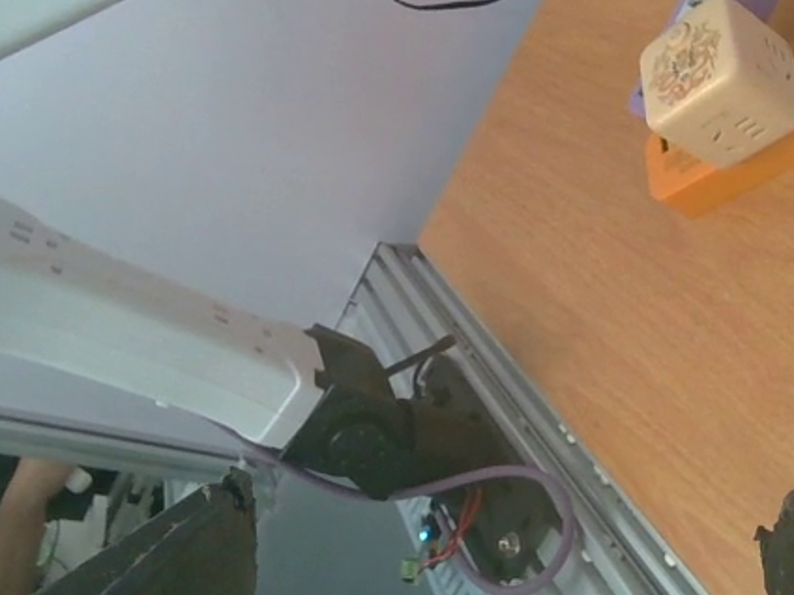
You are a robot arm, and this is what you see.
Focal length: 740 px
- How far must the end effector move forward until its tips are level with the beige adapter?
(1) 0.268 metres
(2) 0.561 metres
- 1
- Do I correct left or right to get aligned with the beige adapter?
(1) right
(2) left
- 1
